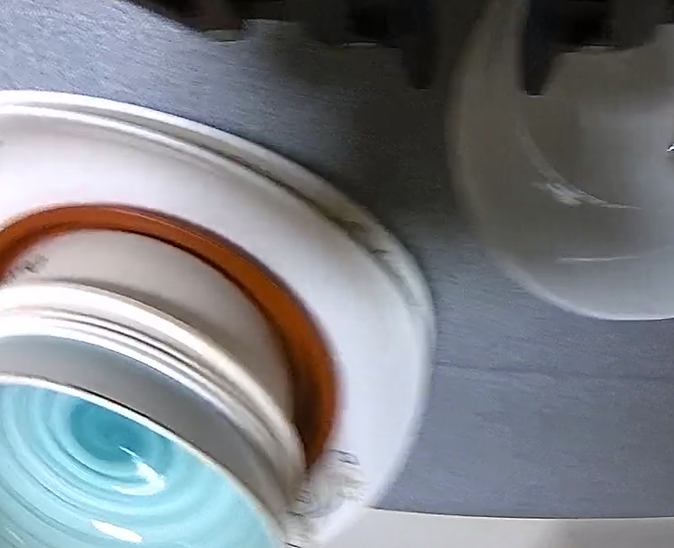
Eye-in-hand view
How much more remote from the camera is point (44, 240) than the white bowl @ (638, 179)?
2.4 cm
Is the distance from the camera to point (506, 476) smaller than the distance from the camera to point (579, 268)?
No
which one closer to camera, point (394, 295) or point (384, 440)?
Point (394, 295)
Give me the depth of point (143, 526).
20.3 cm
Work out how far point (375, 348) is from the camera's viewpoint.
18.8 cm
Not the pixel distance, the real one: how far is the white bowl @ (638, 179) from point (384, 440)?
11.8 cm
